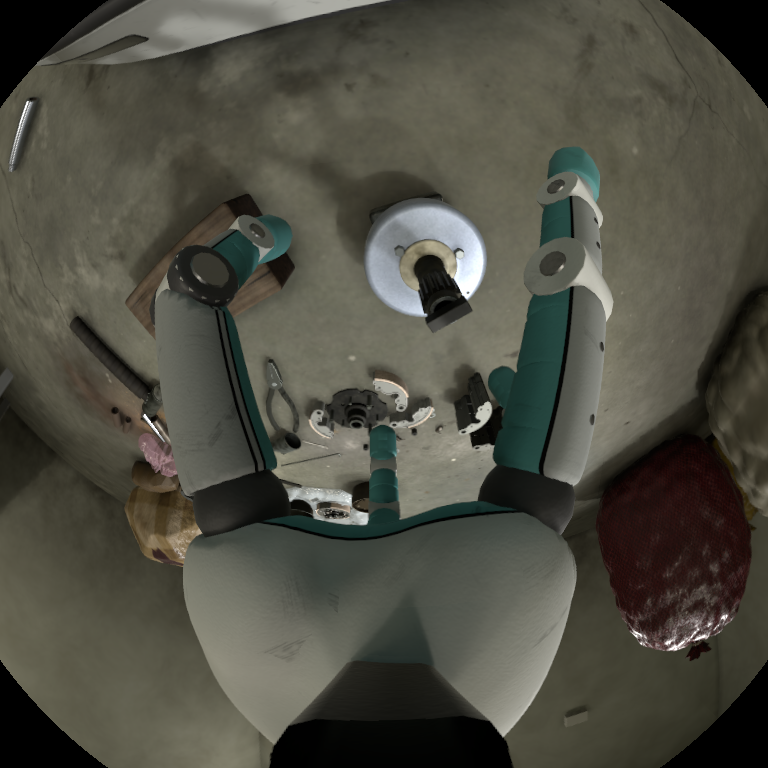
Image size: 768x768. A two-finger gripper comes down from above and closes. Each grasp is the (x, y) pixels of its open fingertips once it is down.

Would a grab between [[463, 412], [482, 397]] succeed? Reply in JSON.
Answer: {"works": false, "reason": "too_narrow"}

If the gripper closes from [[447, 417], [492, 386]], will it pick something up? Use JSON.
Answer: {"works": true}

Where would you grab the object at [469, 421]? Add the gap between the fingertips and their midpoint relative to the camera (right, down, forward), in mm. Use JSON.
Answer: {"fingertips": [[452, 420], [493, 388]], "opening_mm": 87, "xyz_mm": [135, 32, 418]}

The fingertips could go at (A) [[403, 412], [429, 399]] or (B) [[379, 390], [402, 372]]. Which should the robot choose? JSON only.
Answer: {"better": "B", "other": "misses"}

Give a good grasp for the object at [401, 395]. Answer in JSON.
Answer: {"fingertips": [[365, 382], [415, 387]]}

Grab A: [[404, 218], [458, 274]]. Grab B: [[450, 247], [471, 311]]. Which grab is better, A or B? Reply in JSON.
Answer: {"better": "B", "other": "finger_hits_object"}

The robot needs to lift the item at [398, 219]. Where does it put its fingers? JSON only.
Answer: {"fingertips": [[389, 311], [489, 273]]}

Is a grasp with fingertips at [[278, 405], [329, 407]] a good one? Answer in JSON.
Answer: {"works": false, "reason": "blocked"}

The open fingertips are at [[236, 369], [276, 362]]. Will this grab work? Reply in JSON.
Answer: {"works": false, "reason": "off_balance"}

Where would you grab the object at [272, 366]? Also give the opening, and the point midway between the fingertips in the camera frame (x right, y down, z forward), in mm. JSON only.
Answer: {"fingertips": [[256, 399], [306, 401]], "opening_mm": 88, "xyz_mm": [-169, 26, 444]}

